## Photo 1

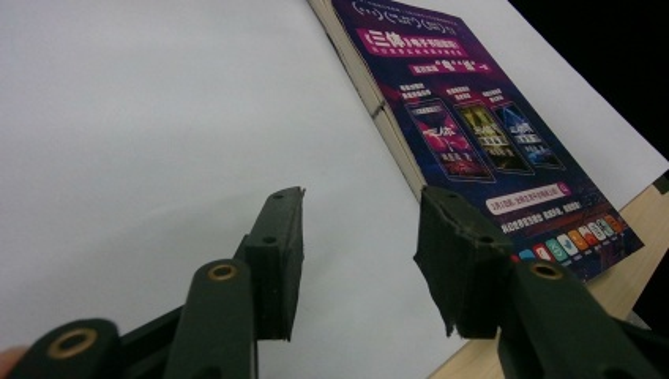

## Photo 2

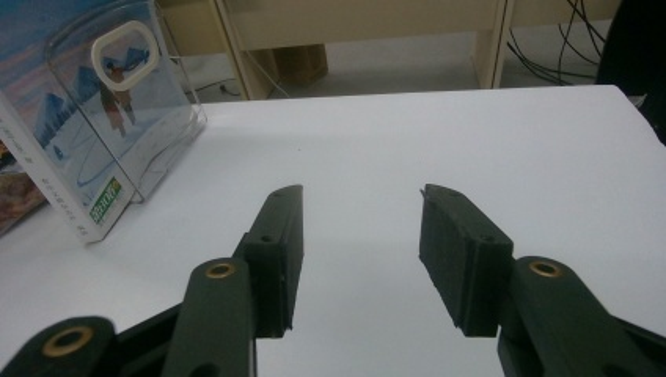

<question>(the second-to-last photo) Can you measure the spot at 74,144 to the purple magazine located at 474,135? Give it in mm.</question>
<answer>221 millimeters.</answer>
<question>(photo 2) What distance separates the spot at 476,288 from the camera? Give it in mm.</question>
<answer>72 millimeters.</answer>
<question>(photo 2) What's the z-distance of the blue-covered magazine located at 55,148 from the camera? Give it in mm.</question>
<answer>243 millimeters.</answer>
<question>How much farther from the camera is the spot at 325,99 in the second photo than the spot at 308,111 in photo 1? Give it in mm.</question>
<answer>229 millimeters.</answer>
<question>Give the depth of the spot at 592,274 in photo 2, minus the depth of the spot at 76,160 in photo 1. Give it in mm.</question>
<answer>80 millimeters.</answer>
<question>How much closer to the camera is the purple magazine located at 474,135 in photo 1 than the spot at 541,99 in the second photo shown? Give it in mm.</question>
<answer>117 millimeters.</answer>
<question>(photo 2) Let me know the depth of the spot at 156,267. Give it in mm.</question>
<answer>260 millimeters.</answer>
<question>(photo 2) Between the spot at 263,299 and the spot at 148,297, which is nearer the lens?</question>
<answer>The spot at 263,299.</answer>
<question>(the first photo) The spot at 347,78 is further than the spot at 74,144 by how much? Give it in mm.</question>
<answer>98 millimeters.</answer>
